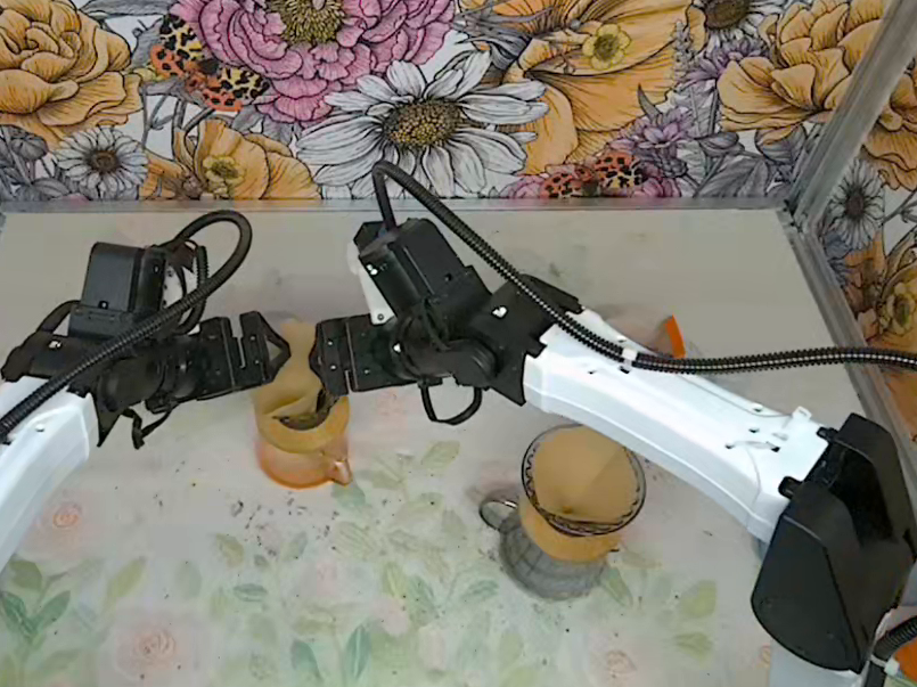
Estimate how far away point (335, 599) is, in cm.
87.9
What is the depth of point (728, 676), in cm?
83.5
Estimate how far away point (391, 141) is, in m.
1.213
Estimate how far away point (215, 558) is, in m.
0.911
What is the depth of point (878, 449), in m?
0.487
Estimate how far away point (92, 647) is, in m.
0.852
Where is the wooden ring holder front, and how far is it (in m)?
(545, 539), 0.808 m
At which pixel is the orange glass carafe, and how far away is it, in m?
(296, 469), 0.973 m
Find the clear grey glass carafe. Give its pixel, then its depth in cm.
(498, 503), 86.9 cm
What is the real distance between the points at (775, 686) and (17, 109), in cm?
106.8
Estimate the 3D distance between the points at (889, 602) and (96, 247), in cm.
57.2
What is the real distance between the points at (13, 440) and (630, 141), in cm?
95.2
